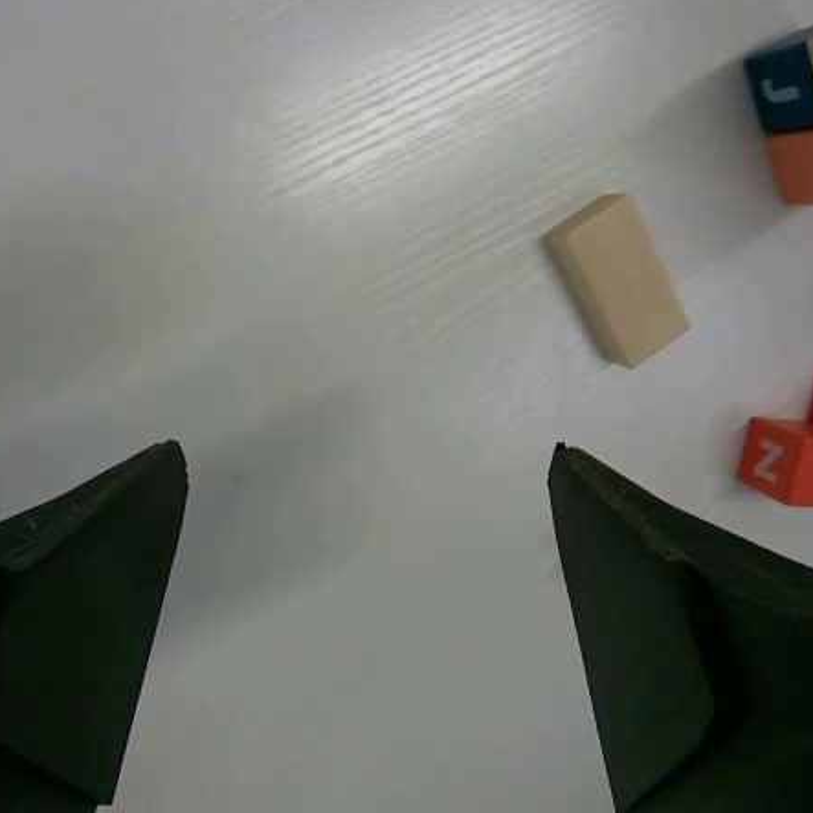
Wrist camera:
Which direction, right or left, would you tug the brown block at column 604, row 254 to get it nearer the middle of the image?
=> left
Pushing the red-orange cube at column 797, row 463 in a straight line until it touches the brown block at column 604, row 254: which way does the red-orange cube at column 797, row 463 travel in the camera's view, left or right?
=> left
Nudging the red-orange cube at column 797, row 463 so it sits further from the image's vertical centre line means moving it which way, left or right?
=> right
